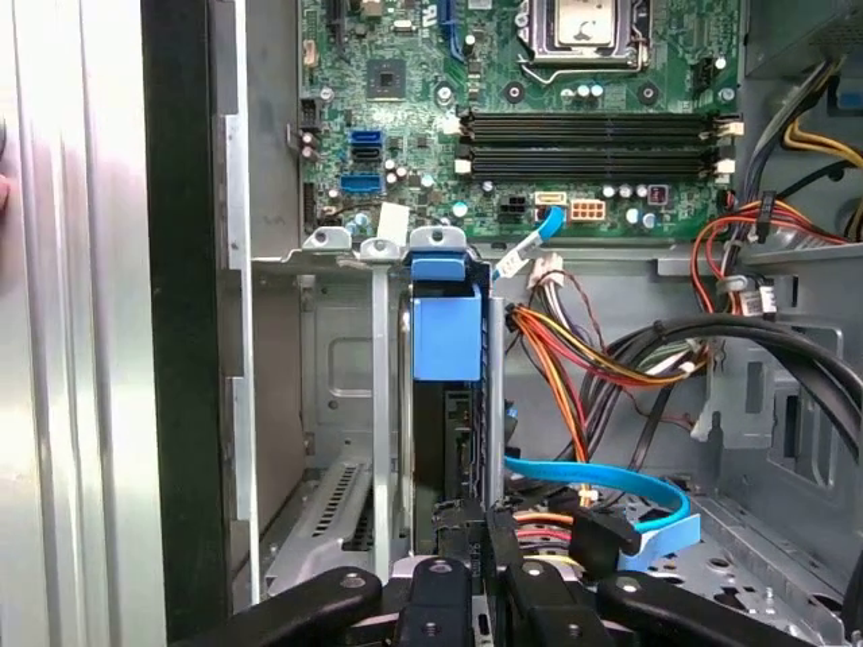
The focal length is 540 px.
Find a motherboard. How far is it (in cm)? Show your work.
Pixel: (475, 113)
Endpoints: (300, 120), (736, 120)
Size in the image = 736 - 300 = 436 px
Real size ~ 24.2 cm
Distance from the camera = focal length * real size / size in the image = 540 * 24.2 / 436 = 30.0 cm
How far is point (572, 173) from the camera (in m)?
0.302
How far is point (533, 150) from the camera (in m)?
0.302
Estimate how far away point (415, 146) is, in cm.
30.7
